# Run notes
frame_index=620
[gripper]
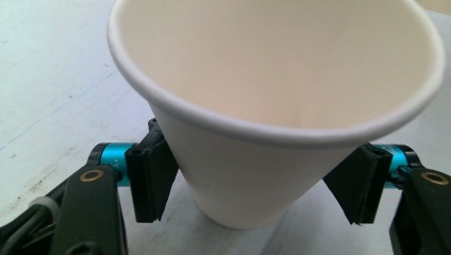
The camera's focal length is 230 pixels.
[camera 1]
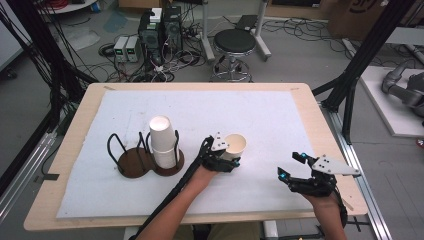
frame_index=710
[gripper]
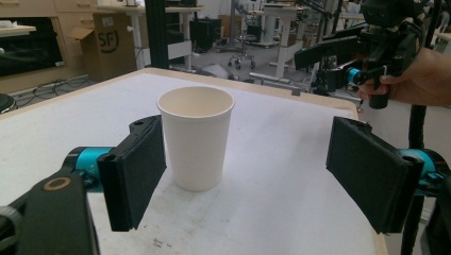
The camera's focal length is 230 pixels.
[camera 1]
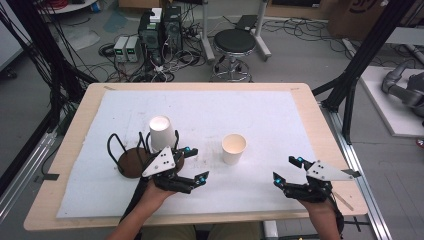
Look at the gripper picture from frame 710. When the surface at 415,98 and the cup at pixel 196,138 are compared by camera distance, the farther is the surface at 415,98.
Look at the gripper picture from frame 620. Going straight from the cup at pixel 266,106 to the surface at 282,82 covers 0.5 in.
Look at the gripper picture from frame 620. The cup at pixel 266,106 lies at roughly 3.8 in from the camera.
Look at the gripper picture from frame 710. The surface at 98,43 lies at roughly 85.9 in from the camera.
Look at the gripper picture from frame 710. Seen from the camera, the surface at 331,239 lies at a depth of 7.7 in.
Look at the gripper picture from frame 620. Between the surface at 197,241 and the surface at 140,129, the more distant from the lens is the surface at 140,129.
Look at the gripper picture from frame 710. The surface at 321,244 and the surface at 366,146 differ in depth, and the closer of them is the surface at 366,146.
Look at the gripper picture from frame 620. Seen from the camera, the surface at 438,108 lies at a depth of 6.3 in.
